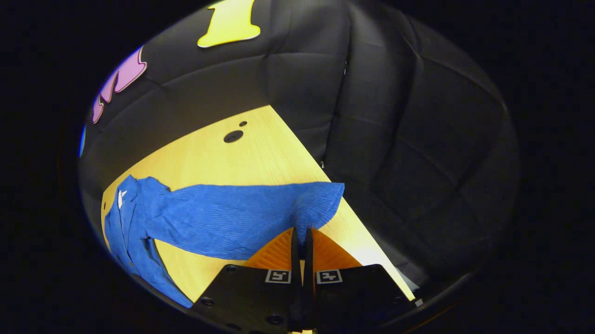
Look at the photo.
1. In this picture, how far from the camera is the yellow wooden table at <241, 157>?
0.30 m
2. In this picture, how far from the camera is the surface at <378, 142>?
0.52 m
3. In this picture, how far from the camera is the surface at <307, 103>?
0.51 m
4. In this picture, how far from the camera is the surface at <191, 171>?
0.28 m
